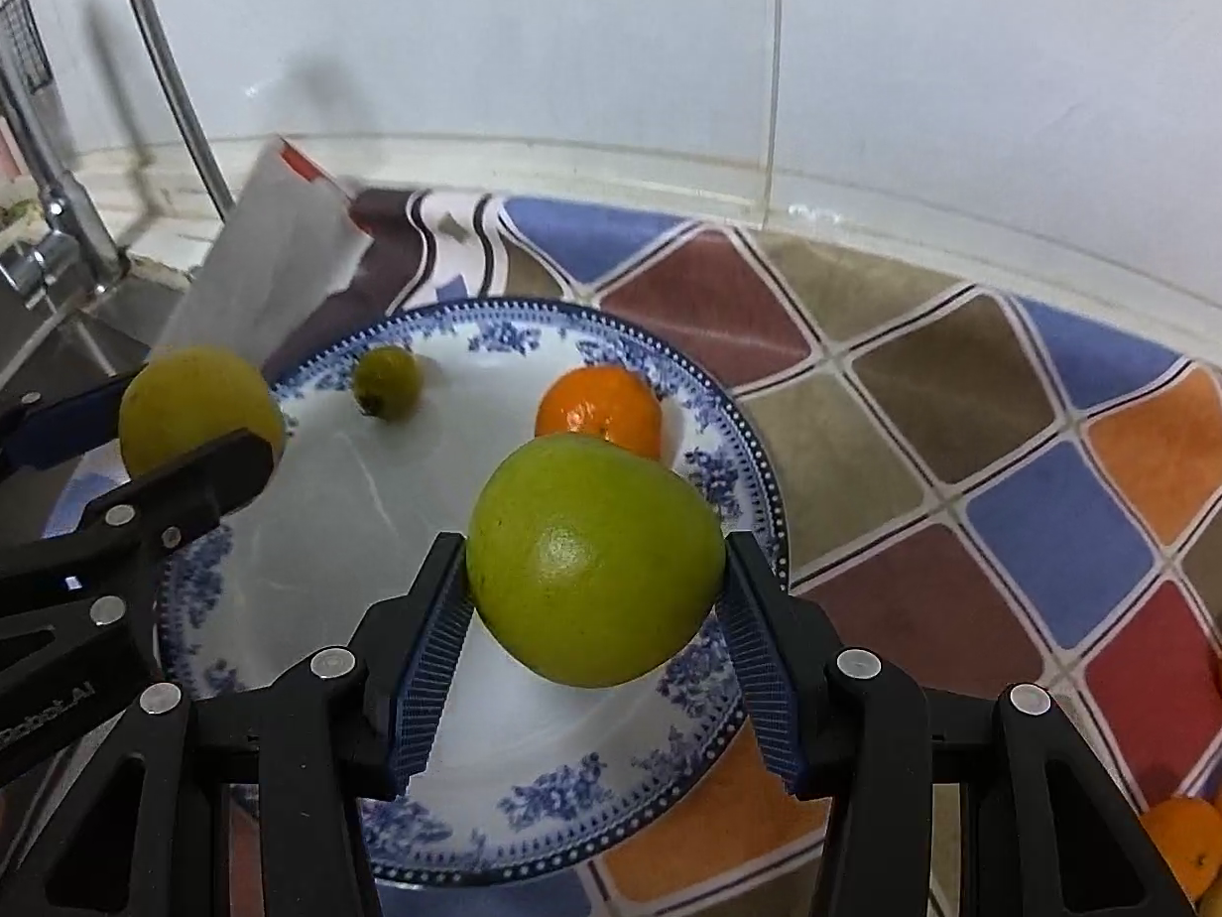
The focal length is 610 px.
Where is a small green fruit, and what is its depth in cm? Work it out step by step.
Pixel: (385, 379)
Opposite edges: (375, 417), (398, 346)
Size in pixels = √((398 - 375)² + (417 - 346)²) = 75 px
Real size ≈ 2.8 cm
Distance from the camera = focal length · real size / size in pixels = 610 · 2.8 / 75 = 22.8 cm
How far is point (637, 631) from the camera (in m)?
0.091
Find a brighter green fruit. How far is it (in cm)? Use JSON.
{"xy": [596, 558], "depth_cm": 9.1}
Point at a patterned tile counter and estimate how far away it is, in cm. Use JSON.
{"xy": [1033, 493], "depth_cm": 18.2}
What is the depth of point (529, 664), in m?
0.100
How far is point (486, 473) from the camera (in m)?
0.209
